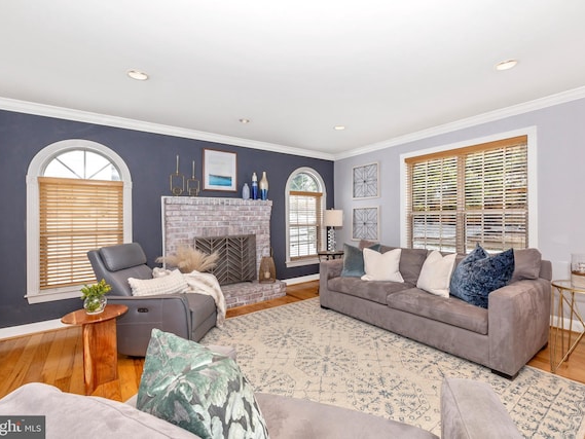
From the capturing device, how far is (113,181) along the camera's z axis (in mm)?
3883

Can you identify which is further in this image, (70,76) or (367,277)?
(367,277)

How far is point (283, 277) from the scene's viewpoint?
538cm

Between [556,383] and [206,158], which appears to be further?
[206,158]

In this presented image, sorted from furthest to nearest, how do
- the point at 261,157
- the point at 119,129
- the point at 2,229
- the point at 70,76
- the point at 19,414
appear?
the point at 261,157 → the point at 119,129 → the point at 2,229 → the point at 70,76 → the point at 19,414

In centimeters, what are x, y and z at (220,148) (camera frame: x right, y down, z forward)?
(-113, -112, 473)

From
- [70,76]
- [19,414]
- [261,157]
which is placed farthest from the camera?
[261,157]

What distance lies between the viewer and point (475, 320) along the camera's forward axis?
7.90 feet

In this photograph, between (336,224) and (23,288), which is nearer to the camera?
(23,288)

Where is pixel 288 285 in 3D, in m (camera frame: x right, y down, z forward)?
(-0.07, 1.20, 5.43)

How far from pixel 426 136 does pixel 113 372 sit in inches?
183

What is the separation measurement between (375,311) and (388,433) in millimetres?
2218

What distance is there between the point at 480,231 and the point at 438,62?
242 cm

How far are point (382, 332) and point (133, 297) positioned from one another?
249 cm

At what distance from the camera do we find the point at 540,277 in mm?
2740

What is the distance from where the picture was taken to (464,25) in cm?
195

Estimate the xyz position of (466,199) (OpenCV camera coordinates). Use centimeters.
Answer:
(240, -27, 400)

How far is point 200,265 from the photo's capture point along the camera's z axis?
388cm

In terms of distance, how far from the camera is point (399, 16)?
6.18 ft

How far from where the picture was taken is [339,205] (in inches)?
237

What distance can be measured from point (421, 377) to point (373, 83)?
2604 millimetres

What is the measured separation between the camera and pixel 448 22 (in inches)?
75.7

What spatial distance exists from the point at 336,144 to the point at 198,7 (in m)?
3.60
